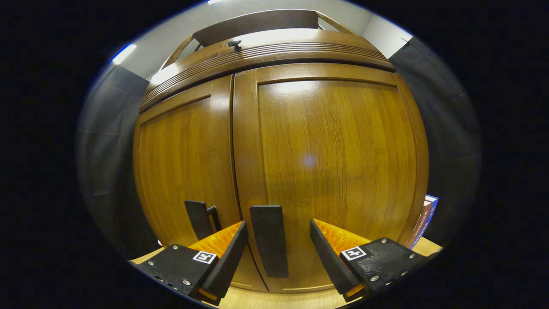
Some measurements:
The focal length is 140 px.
Query: How far are pixel (345, 181) and pixel (316, 92) from each other?
A: 13 cm
B: 58 cm
C: 123 cm
D: 27 cm
Result: A
Query: I'm checking: pixel (345, 181) further than 20 cm from the camera?
A: No
B: Yes
Result: A
Query: Please report the distance between the lens and pixel (288, 58).
A: 2 cm
B: 7 cm
C: 4 cm
D: 15 cm
Result: D
Query: I'd like the distance from the camera to pixel (316, 92).
A: 15 cm
B: 26 cm
C: 8 cm
Result: A
